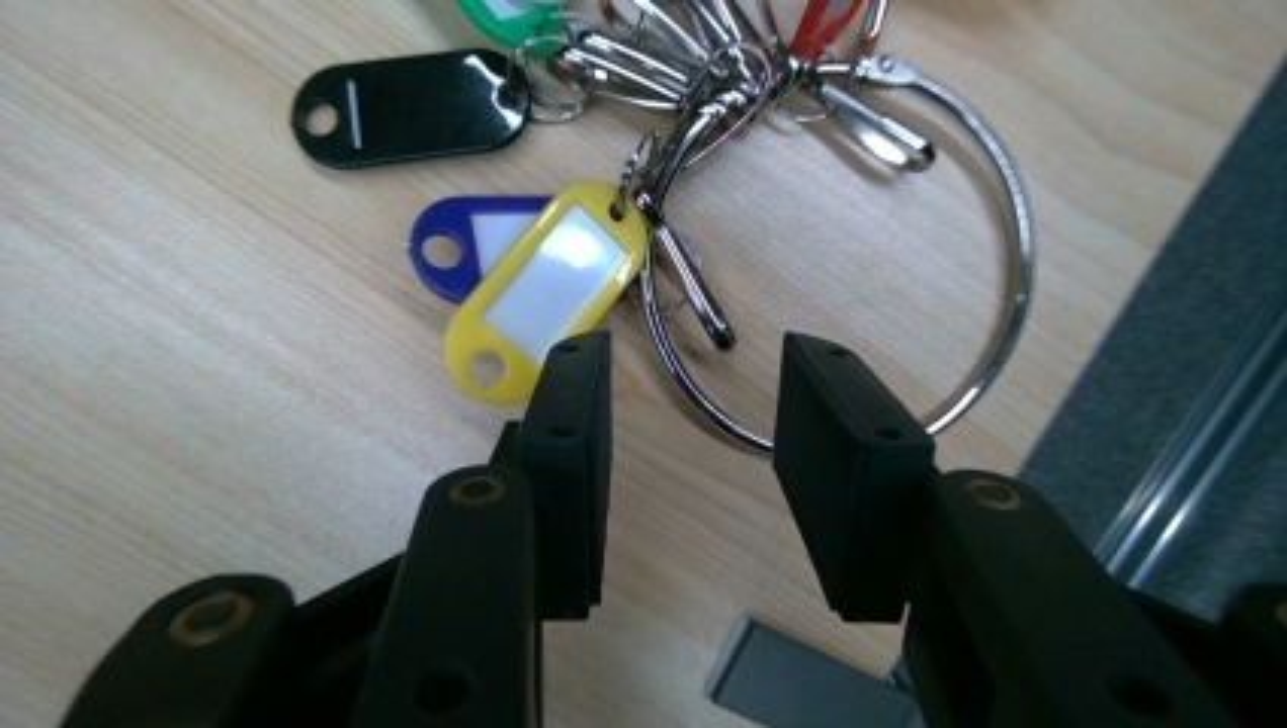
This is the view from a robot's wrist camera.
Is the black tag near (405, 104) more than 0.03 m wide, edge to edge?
no
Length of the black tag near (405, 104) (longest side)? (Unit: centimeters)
approx. 4.8 cm
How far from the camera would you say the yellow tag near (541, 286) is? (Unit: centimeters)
approx. 13.3 cm
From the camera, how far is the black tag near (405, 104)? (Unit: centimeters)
approx. 13.2 cm
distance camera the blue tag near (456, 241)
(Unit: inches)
approx. 5.4 in
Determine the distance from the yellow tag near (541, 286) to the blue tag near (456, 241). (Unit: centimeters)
approx. 2.1 cm
